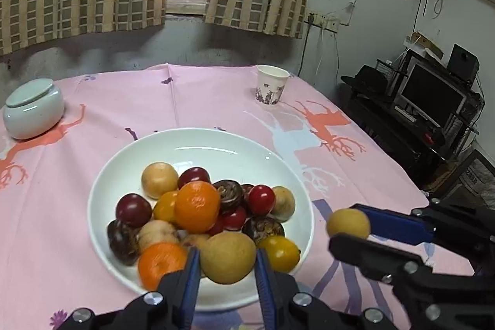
If the wrist camera rolled 180 degrees about its lens axis, on which side of the pale lidded ceramic jar would the tan pear-like fruit near x=227, y=257 appear, left or right?
left
Scanning the photo from the right edge inward, does the pale lidded ceramic jar show up earlier than the tan pear-like fruit near x=227, y=257?
no
Cropping slivers off the image's upper edge, which object is lost sooner, the pale lidded ceramic jar or the small tan fruit near x=348, y=222?
the pale lidded ceramic jar
After setting the jaws for the tan pear-like fruit near x=227, y=257 and then reaching for the paper cup, is the jaw gap too narrow or too wide?
too narrow
If you kept only the pixel columns with index below width / 2, would the small tan fruit near x=348, y=222 still be visible?
no
